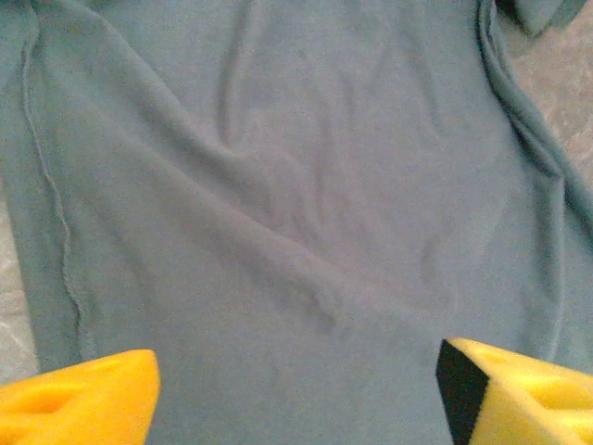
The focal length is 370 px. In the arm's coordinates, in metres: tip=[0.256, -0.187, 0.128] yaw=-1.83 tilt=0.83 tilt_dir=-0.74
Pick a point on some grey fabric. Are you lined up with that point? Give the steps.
Grey fabric: pixel (279, 195)
Spot straight below the gripper: (203, 339)
Gap right in the picture ≈ 0.044 m
Gap up in the picture ≈ 0.087 m
Picture right, in the arm's axes = (cos(yaw), sin(yaw)) = (cos(-1.83), sin(-1.83)) = (-0.256, -0.967)
Picture up, in the arm's axes = (-sin(yaw), cos(yaw)) = (0.967, -0.256)
Move = gap right · picture right + gap up · picture up = 0.044 · (-0.256, -0.967) + 0.087 · (0.967, -0.256) = (0.073, -0.065) m
Goal = tip + move = (0.256, -0.187) + (0.073, -0.065) = (0.329, -0.252) m
Distance to move = √(0.073² + (-0.065)²) = 0.098 m
Lined up (within 0.02 m)? 0.098 ≥ 0.02, so no
